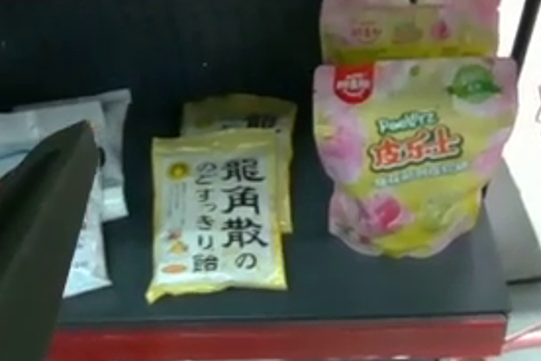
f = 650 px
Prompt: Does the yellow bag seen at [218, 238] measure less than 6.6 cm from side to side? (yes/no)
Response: No

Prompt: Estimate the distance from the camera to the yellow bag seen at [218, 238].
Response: 62.4 cm

